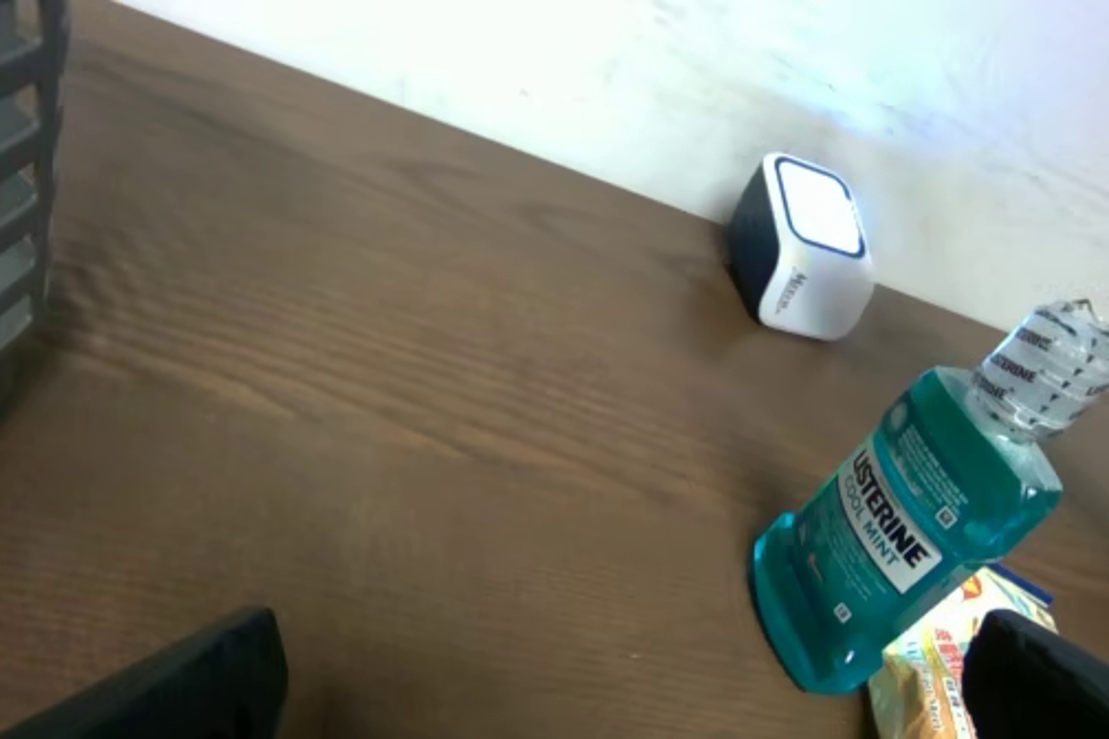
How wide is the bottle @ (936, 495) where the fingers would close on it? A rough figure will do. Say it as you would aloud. six centimetres
